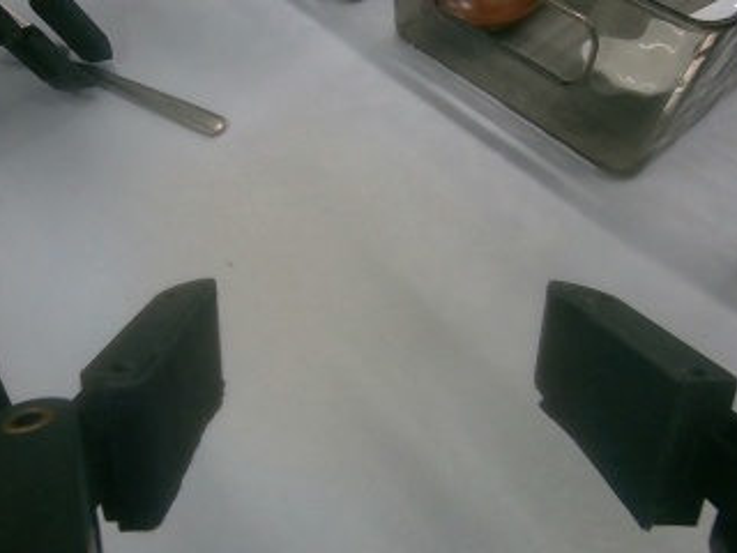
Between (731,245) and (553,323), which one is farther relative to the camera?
(731,245)

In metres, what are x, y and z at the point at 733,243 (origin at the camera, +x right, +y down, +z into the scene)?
(0.145, -0.013, 0.209)

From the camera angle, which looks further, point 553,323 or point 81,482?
point 553,323

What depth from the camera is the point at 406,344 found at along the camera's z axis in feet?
0.66

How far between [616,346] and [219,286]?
0.568ft

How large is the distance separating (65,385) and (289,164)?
5.58 inches

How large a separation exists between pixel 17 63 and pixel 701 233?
38.7 centimetres

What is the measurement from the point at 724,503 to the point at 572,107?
0.18 meters

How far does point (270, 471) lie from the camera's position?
0.595ft

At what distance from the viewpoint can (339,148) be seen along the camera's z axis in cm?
24.8

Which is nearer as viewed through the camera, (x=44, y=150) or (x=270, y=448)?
(x=270, y=448)

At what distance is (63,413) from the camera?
62 millimetres

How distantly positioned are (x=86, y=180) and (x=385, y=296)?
172mm

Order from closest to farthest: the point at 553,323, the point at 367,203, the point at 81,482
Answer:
1. the point at 81,482
2. the point at 553,323
3. the point at 367,203

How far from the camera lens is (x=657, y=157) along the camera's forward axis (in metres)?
0.23

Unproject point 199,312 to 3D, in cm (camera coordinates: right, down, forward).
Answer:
(-2.9, 0.6, 8.5)

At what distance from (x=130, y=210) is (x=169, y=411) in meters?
0.20

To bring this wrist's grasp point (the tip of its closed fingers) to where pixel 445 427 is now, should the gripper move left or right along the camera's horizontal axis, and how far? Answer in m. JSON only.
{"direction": "right", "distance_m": 0.027}

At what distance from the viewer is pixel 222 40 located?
11.58 inches

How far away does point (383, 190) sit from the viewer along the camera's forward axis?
235mm

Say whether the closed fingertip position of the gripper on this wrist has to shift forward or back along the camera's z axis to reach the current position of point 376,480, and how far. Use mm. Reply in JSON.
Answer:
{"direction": "forward", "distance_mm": 65}

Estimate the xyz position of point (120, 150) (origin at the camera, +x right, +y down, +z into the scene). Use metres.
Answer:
(-0.134, -0.068, 0.261)

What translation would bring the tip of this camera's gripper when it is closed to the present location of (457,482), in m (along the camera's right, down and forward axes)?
(0.030, 0.065, 0.063)

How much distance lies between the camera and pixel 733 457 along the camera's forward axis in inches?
2.66

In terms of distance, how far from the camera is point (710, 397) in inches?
2.71

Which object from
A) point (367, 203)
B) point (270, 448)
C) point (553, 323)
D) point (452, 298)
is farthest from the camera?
point (367, 203)

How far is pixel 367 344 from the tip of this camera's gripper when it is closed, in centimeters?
9.1
